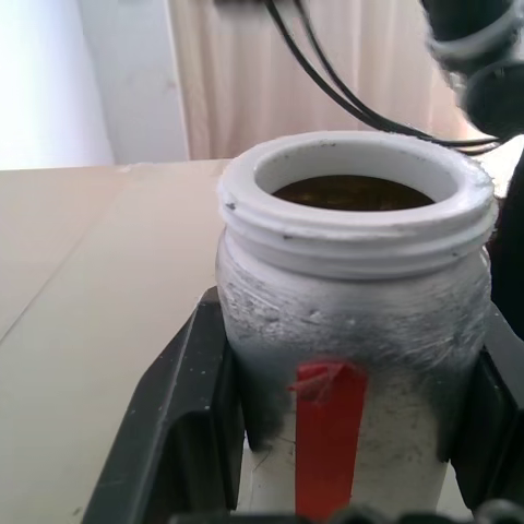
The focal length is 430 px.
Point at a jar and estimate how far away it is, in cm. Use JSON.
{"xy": [371, 289], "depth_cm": 5.4}
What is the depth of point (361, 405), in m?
0.060
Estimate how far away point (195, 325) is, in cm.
7.2
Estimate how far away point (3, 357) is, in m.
0.301
